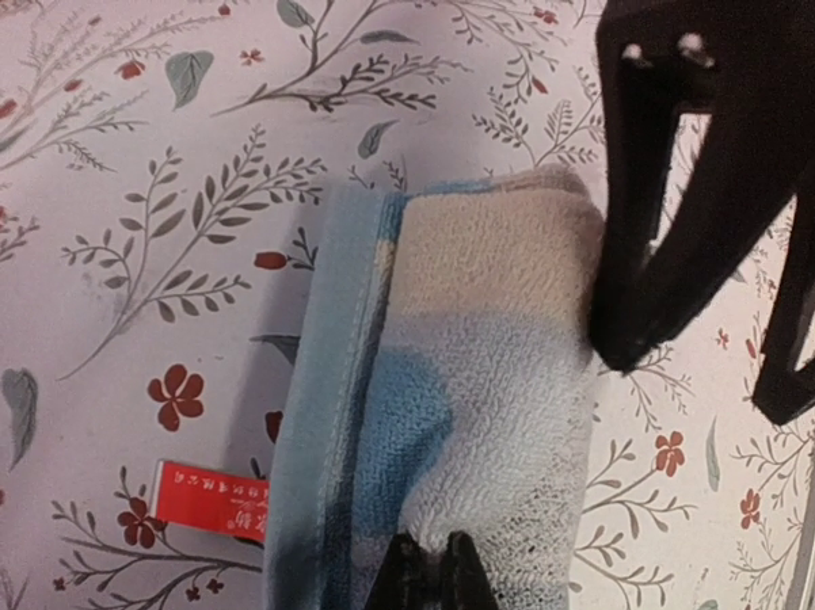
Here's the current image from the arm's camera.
(1) Is the gripper located right or left of the small red tag in the camera view?
Solution: right
(2) What horizontal direction, left or right, takes the pastel towel at x=441, y=403 to the small red tag in this picture?
Solution: left
(3) On screen, relative to the pastel towel at x=441, y=403, is the small red tag up or down?
Solution: down
